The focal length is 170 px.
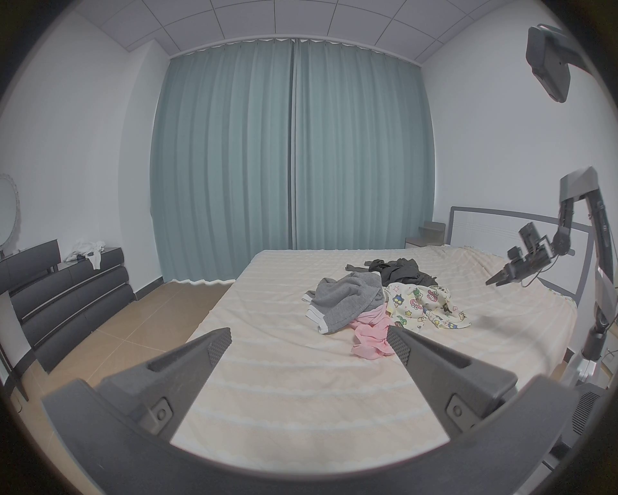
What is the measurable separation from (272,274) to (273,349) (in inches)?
21.80

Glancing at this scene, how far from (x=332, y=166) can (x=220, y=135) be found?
1.157 m

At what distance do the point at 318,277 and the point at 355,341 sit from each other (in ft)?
1.535

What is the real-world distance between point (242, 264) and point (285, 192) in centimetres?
84.3

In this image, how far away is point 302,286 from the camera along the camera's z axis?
77.3 centimetres

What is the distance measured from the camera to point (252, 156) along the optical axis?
4.644 feet

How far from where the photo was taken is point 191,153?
4.393ft

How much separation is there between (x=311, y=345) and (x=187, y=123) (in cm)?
218.2

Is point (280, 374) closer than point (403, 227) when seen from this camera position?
Yes

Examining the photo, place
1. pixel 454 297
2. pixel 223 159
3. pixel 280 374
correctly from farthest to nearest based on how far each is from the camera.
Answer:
pixel 223 159 > pixel 454 297 > pixel 280 374

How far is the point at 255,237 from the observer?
1.600 meters

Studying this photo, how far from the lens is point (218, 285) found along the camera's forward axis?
1.657 meters

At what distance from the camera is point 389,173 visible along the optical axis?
62.61 inches

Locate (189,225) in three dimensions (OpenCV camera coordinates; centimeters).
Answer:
(-122.6, -22.9, 150.7)

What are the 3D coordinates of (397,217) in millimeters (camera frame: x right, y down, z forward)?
(999, -331, 1708)

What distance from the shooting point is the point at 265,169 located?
1.461m

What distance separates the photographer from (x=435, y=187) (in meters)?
1.665

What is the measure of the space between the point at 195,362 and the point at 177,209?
6.448ft

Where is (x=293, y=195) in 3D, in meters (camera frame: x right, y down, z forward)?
(-0.138, -0.495, 1.537)

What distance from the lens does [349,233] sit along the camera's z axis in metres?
1.680

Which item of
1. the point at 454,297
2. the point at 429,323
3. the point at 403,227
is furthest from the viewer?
the point at 403,227

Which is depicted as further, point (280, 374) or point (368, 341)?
point (368, 341)

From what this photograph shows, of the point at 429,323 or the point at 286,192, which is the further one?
the point at 286,192
